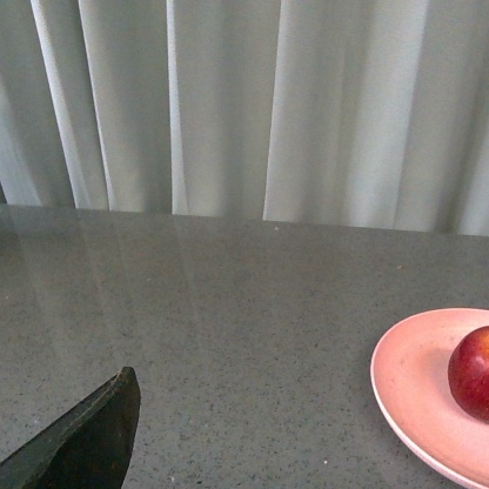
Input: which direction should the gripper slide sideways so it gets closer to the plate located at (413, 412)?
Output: right
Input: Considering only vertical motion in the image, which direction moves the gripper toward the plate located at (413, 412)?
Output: down
